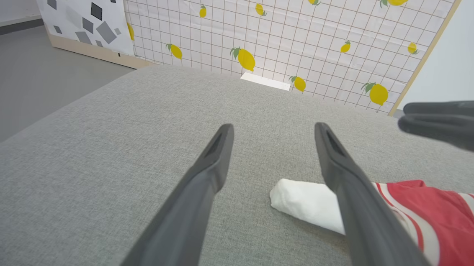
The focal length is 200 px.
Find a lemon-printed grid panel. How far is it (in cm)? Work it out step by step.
Pixel: (291, 22)
Opposite edges: (135, 36), (430, 43)
Size in pixels = sqrt((430 - 135)^2 + (43 - 36)^2) = 295 px
Actual size: about 125.6 cm
Depth = focal length * actual size / size in pixels = 200 * 125.6 / 295 = 85.2 cm
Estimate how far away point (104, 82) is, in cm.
95.5
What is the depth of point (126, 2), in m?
0.882
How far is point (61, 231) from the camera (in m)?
0.154
